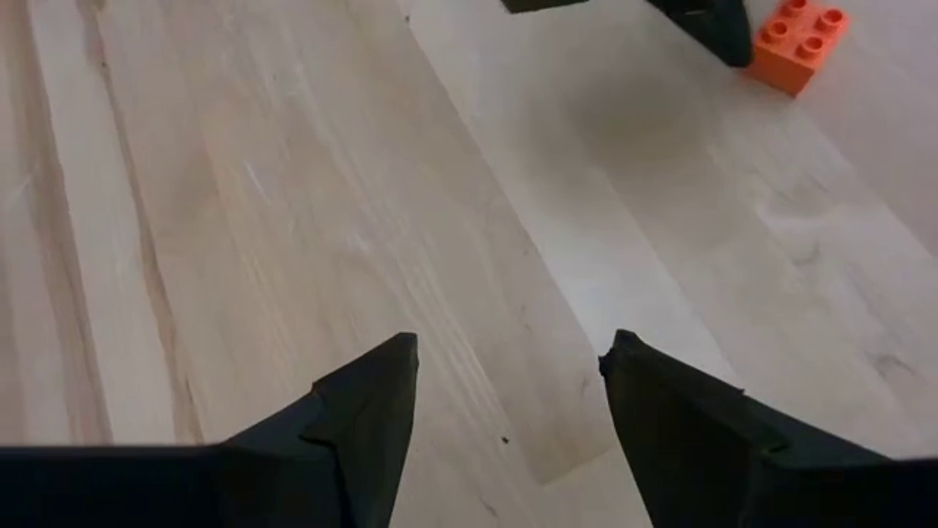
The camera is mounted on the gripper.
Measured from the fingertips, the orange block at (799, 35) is 209 mm away.
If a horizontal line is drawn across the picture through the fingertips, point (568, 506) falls below it.
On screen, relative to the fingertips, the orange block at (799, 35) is higher.
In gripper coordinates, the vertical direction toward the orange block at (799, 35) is up.
